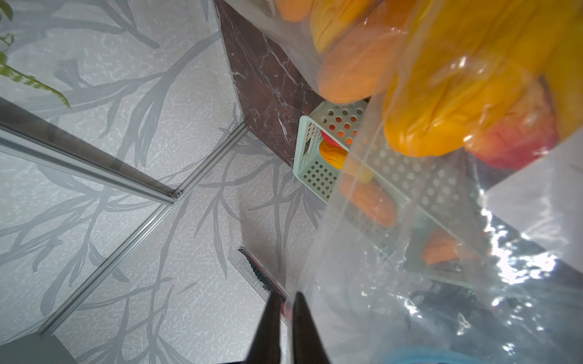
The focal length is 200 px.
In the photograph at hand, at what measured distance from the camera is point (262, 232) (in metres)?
0.797

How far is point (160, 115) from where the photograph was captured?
50.8 cm

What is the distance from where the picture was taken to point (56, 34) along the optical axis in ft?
0.933

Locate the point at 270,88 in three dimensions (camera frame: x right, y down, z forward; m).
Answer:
(-0.033, -0.203, 0.471)

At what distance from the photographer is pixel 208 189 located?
32.20 inches

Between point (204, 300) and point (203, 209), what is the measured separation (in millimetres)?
304

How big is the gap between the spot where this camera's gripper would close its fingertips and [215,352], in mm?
813

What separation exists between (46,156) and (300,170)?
1.518ft

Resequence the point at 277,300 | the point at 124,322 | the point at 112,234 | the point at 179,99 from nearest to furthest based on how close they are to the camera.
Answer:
the point at 277,300
the point at 179,99
the point at 112,234
the point at 124,322

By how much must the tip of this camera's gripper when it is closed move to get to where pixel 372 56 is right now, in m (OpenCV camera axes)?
(0.076, -0.153, 0.082)

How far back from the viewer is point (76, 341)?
26.89 inches

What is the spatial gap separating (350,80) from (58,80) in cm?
43.6

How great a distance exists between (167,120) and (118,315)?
660 millimetres

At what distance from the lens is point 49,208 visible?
17.21 inches

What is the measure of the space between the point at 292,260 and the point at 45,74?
0.748 metres

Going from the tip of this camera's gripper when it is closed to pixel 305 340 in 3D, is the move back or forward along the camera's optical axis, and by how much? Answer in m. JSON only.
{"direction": "back", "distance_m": 0.029}

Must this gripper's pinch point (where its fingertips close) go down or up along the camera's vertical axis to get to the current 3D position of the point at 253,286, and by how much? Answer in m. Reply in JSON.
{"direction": "down", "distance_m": 0.302}

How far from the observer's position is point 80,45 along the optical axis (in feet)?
1.024

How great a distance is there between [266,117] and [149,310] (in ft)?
2.422

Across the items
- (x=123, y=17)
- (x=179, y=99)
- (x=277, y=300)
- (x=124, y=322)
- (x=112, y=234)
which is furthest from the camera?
(x=124, y=322)

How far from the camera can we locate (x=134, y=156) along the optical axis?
1.723 ft

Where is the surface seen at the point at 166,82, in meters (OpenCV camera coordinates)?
(-0.268, -0.213, 0.462)

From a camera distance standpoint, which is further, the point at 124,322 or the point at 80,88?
the point at 124,322

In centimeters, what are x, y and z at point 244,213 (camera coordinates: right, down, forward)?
(-16.0, 11.1, 80.8)

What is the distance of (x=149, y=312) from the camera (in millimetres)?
713

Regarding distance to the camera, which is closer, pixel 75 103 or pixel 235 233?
pixel 75 103

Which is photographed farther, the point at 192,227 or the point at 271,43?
the point at 192,227
